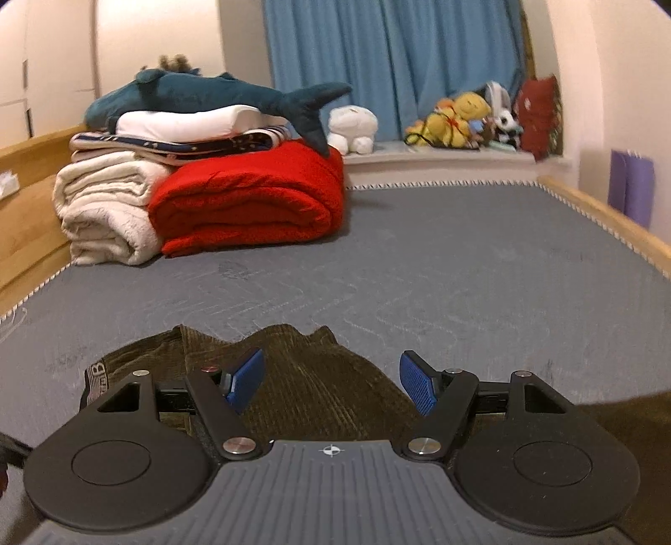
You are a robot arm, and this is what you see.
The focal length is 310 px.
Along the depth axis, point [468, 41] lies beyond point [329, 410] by 41.9 in.
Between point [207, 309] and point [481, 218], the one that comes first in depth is point [207, 309].
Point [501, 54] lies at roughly 53.0 in from the camera.
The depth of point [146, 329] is 21.9 in.
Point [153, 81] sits 33.1 in from the camera.
